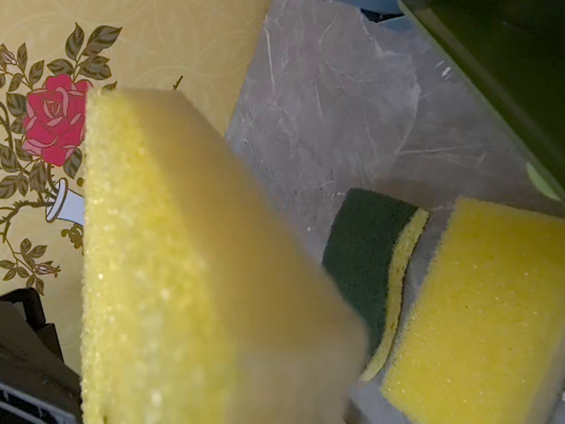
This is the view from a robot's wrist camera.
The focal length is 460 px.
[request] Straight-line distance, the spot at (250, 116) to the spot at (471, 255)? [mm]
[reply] approx. 382 millimetres
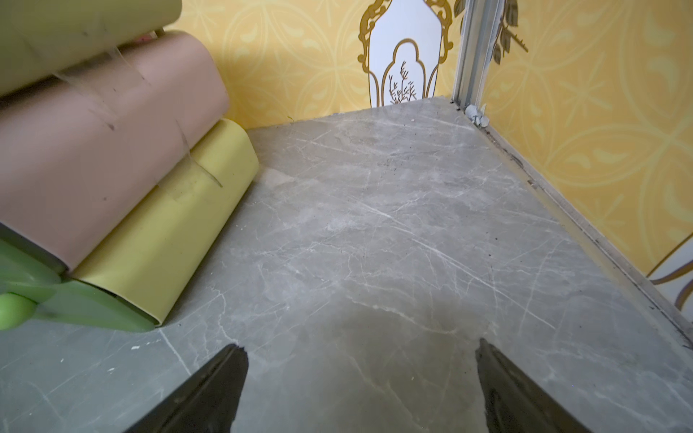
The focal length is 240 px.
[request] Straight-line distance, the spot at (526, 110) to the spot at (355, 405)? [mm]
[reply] approx. 406 millimetres
